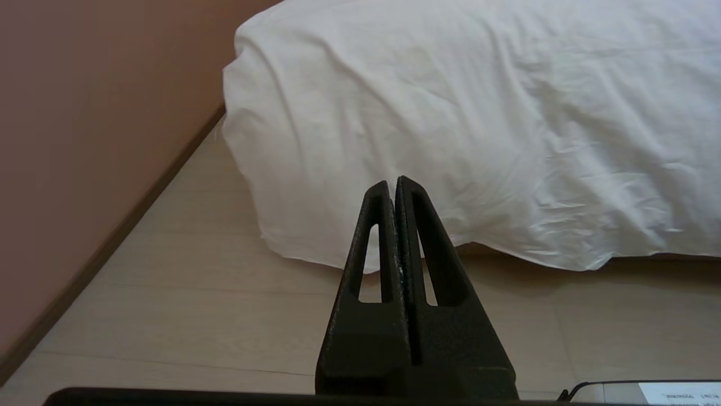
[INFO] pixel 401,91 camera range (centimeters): 59.3
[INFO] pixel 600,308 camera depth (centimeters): 79.9
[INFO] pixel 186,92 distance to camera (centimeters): 144.8
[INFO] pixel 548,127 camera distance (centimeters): 57.4
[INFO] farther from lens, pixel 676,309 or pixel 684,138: pixel 676,309
